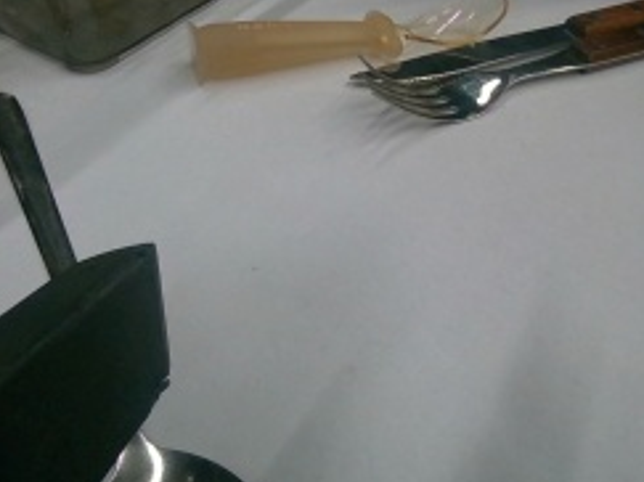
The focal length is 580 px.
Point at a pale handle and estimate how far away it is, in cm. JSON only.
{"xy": [242, 48], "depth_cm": 20.5}
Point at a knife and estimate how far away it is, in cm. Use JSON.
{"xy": [512, 48], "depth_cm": 23.6}
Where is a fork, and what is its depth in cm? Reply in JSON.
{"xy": [449, 99], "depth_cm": 21.2}
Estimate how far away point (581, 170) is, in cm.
19.9
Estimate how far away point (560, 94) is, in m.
0.229
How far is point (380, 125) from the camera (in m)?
0.203
